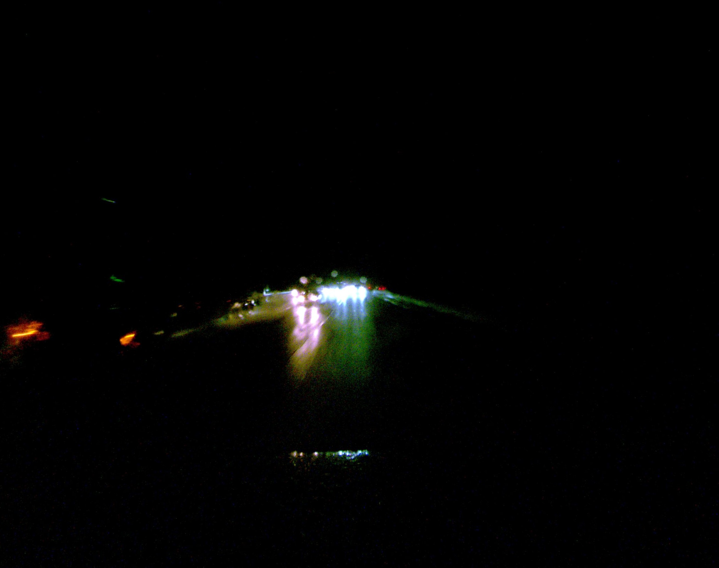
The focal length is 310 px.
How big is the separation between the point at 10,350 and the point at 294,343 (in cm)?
593

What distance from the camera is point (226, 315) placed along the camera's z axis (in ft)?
48.4

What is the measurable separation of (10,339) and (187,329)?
6346mm

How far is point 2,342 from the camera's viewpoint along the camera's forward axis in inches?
207

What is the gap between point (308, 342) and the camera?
9.38 metres

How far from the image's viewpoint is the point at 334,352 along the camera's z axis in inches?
314

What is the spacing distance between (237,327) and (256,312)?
478 centimetres

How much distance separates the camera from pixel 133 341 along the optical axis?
27.3 ft

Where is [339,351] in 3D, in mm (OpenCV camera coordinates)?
(-614, 1724, 8049)

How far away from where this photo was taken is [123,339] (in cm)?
801

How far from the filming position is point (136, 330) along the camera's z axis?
8543mm

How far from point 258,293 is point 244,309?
225cm

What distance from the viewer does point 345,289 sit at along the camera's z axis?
2647 inches

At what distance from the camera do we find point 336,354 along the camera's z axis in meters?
7.57

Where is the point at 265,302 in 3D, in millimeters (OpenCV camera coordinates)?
(-6705, 1274, 21179)

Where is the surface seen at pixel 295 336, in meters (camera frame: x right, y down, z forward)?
(-2.34, 1.80, 10.73)
